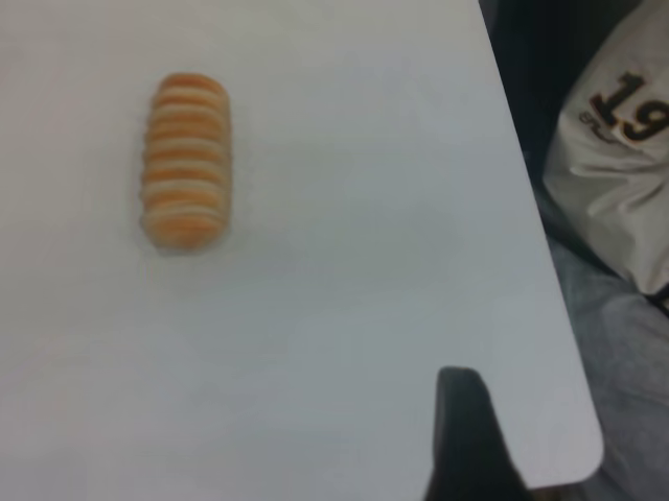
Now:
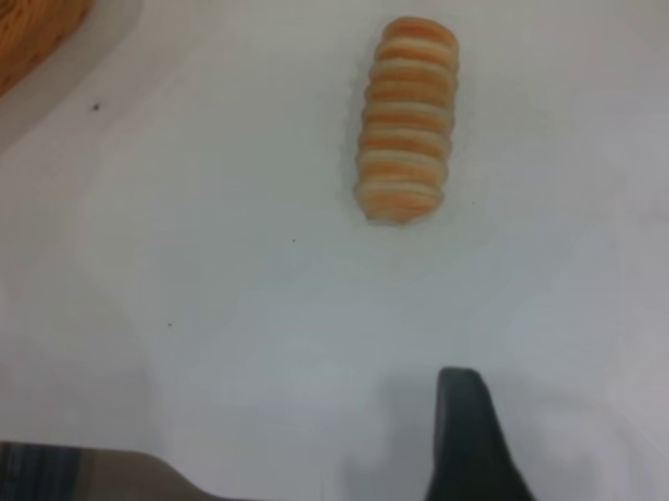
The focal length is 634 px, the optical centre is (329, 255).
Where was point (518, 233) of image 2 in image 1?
[303, 250]
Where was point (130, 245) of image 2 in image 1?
out of view
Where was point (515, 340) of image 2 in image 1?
[312, 345]
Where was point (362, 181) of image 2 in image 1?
[146, 211]
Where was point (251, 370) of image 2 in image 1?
[42, 414]
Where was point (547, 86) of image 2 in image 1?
[312, 128]
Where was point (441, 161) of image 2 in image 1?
[221, 187]
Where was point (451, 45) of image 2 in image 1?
[219, 93]
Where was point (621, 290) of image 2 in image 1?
[398, 289]
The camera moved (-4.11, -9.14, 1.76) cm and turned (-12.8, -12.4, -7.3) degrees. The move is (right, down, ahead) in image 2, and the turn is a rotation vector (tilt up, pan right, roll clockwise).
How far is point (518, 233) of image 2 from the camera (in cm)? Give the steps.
Same point in image 1: (303, 250)
Lens distortion: small
Corrected for the turn = (303, 250) rotated by (12.8, 12.4, 7.3) degrees = (453, 110)
Disparity in y = 110 − 233 = -123 px
Pixels from centre = 110 − 255 = -145 px
Depth = (focal length × move down − pixels from centre × move ahead) ÷ disparity = (634 × (-9.14) − (-145) × 1.76) ÷ (-123) = (-5794.76 − (-255.2)) ÷ (-123) = -5539.56 ÷ (-123) = 45.0 cm
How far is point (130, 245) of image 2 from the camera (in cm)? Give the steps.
Same point in image 1: out of view, so can't triangulate
Depth ≈ 45.1 cm
